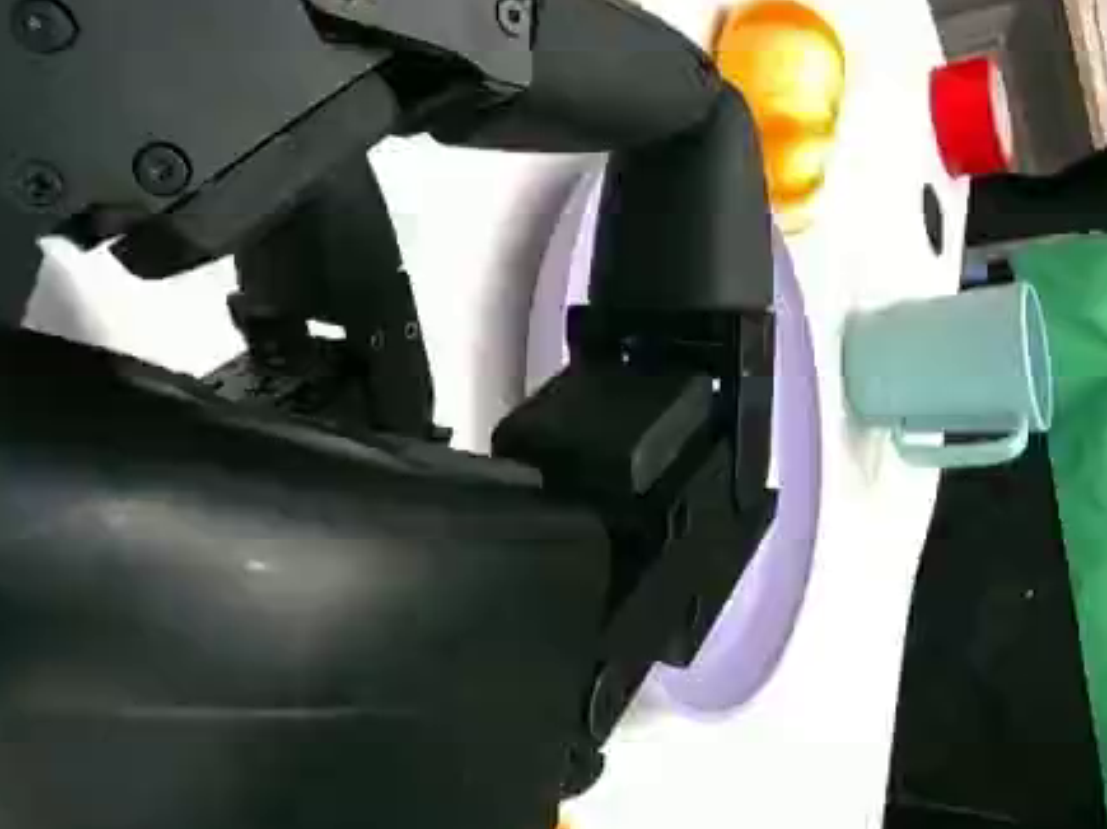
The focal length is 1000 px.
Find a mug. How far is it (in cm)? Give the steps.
Location: (958, 364)
Opposite edges: (849, 396), (1048, 368)
Size in pixels = √((1048 - 849)² + (396 - 368)²) = 201 px
Actual size ≈ 11.1 cm
Depth = focal length × actual size / size in pixels = 1000 × 11.1 / 201 = 55.2 cm
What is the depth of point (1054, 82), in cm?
179.9
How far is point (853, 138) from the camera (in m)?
0.595
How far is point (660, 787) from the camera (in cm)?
32.6
